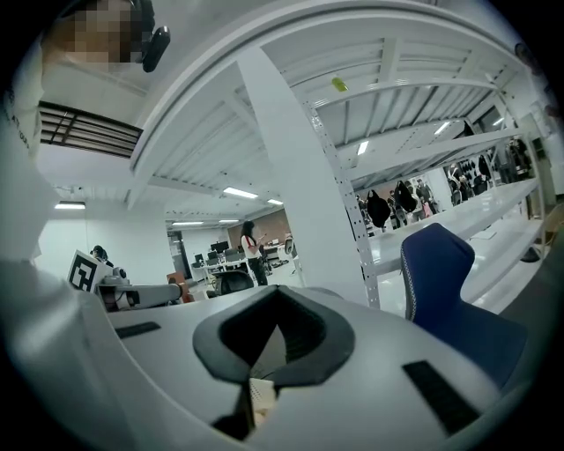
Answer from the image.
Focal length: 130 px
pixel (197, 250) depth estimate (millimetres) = 4652
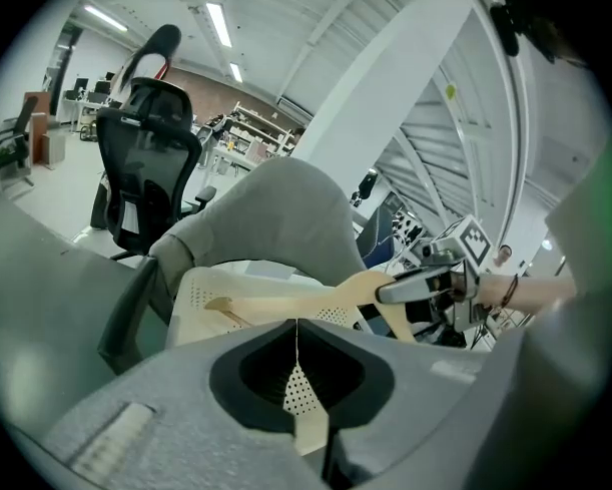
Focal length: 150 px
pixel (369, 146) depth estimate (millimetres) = 430
